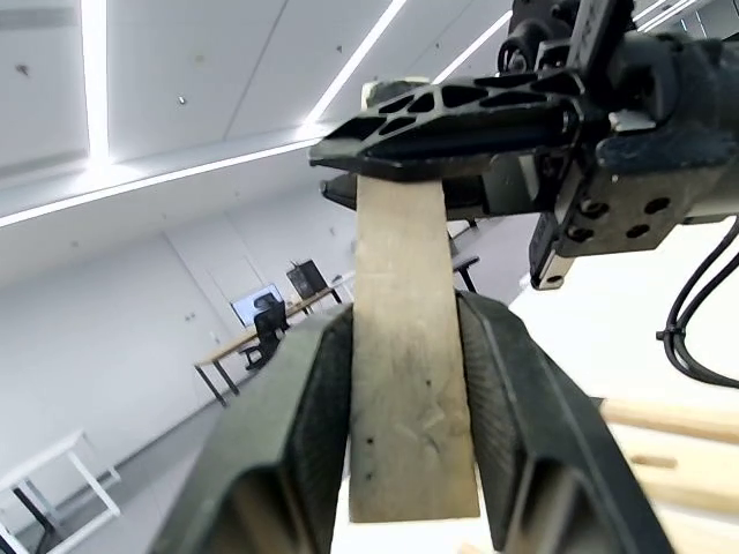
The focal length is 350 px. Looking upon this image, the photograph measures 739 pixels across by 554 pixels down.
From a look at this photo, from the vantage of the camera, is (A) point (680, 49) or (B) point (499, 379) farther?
(A) point (680, 49)

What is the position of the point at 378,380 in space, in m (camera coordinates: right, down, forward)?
(-0.001, 0.020, 0.083)

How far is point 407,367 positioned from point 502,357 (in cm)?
2.6

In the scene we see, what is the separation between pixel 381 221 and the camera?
106mm

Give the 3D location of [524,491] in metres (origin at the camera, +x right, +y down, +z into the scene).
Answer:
(0.022, 0.030, 0.054)

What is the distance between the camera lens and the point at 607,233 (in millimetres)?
122

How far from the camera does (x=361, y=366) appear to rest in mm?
84

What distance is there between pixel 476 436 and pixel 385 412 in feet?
0.068

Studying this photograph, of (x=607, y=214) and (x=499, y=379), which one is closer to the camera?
(x=499, y=379)

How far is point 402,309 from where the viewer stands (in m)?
0.091

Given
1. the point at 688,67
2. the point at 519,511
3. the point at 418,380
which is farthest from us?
the point at 688,67

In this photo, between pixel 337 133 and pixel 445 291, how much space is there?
6.7 cm

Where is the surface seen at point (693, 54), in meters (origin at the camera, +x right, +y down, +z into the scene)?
(0.105, -0.082, 0.115)

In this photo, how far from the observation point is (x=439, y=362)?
0.275ft

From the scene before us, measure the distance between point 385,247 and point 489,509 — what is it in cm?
6.8

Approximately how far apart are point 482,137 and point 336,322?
0.076 meters

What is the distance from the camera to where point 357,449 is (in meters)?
0.077

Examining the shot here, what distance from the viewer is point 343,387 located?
79 mm

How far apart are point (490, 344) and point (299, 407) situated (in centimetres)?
3.7

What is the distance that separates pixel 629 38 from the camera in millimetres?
115

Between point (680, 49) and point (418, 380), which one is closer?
point (418, 380)

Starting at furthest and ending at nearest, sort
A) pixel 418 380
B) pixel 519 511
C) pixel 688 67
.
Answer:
pixel 688 67
pixel 418 380
pixel 519 511

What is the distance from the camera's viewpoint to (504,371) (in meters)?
0.062
